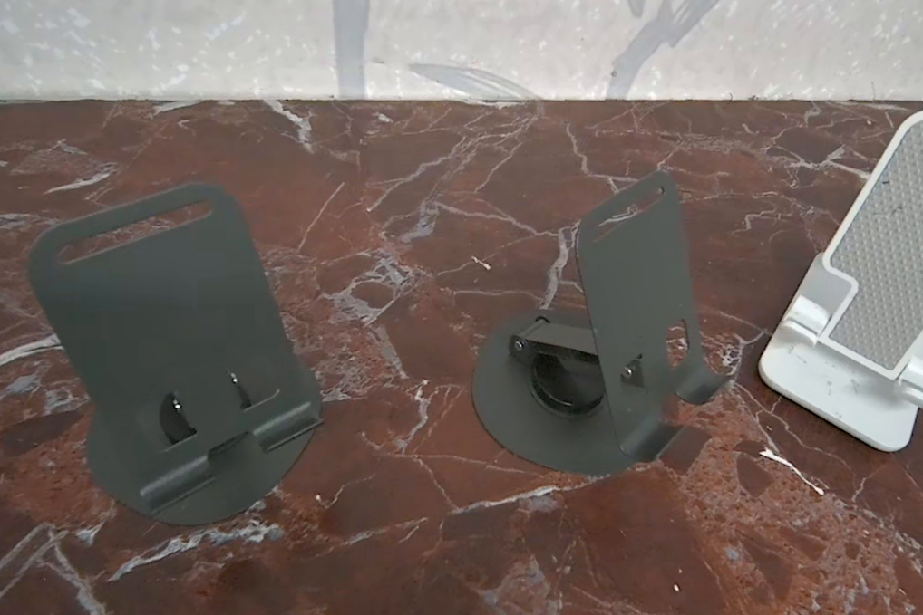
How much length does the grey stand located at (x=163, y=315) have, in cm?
11.0 cm end to end.
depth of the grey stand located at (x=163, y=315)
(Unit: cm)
I'd say 18.3 cm.
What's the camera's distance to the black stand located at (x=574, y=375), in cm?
Around 26.5 cm.
